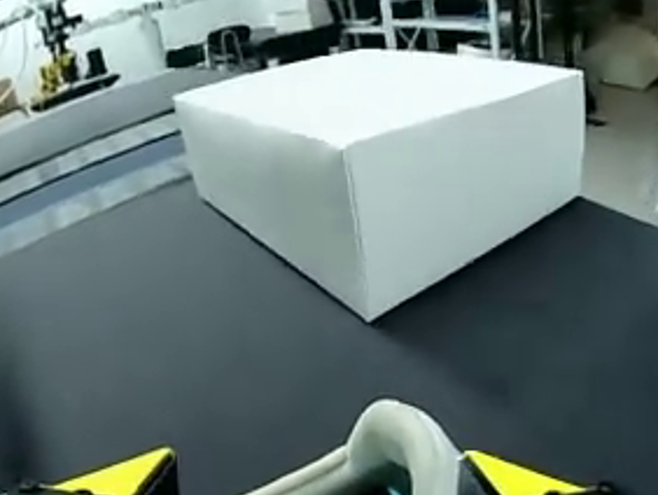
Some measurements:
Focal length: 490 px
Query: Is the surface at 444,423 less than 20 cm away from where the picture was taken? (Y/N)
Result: N.
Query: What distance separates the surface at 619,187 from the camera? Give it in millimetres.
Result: Around 2243 mm.
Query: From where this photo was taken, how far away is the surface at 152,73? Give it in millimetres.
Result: Roughly 3489 mm from the viewpoint.
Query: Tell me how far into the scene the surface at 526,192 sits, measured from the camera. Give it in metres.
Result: Roughly 0.426 m.
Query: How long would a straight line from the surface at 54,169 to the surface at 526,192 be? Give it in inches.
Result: approx 40.4 in
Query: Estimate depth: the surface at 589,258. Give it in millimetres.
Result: I'd say 397 mm.
